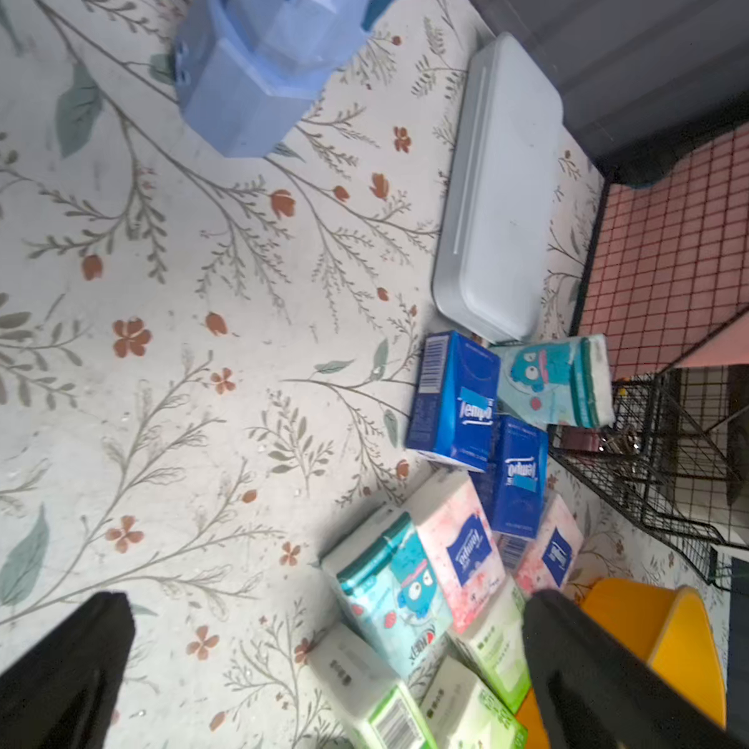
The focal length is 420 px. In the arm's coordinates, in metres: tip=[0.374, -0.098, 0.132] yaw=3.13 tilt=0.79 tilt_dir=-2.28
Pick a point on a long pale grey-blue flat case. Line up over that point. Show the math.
Long pale grey-blue flat case: at (494, 193)
Spot straight below the gripper: (180, 516)
Gap right in the picture ≈ 0.192 m
Gap up in the picture ≈ 0.183 m
Picture right, in the arm's axes = (cos(yaw), sin(yaw)) = (cos(3.13), sin(3.13)) = (-1.000, 0.012)
Picture up, in the arm's axes = (-sin(yaw), cos(yaw)) = (-0.012, -1.000)
Move = gap right × picture right + gap up × picture up = 0.192 × (-1.000, 0.012) + 0.183 × (-0.012, -1.000) = (-0.194, -0.181) m
Goal = tip + move = (0.374, -0.098) + (-0.194, -0.181) = (0.180, -0.279) m
Length of the move = √((-0.194)² + (-0.181)²) = 0.265 m
Lined up before moving (within 0.02 m)? 0.265 ≥ 0.02, so no
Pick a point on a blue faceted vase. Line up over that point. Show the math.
Blue faceted vase: at (254, 77)
Spot straight below the gripper: (180, 516)
Gap right in the picture ≈ 0.008 m
Gap up in the picture ≈ 0.167 m
Picture right, in the arm's axes = (cos(yaw), sin(yaw)) = (cos(3.13), sin(3.13)) = (-1.000, 0.012)
Picture up, in the arm's axes = (-sin(yaw), cos(yaw)) = (-0.012, -1.000)
Move = gap right × picture right + gap up × picture up = 0.008 × (-1.000, 0.012) + 0.167 × (-0.012, -1.000) = (-0.010, -0.167) m
Goal = tip + move = (0.374, -0.098) + (-0.010, -0.167) = (0.364, -0.265) m
Length of the move = √((-0.010)² + (-0.167)²) = 0.167 m
Lined up before moving (within 0.02 m)? 0.167 ≥ 0.02, so no
